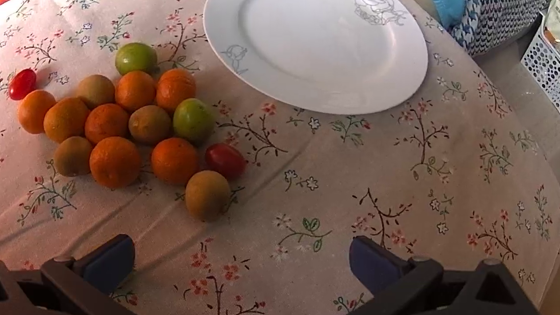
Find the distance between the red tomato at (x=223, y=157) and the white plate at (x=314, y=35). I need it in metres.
0.147 metres
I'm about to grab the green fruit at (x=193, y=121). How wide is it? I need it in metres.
0.027 metres
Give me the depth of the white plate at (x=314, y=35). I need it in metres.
0.270 metres
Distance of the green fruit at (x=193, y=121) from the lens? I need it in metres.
0.200 metres
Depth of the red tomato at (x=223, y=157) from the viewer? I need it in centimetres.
20.4 centimetres
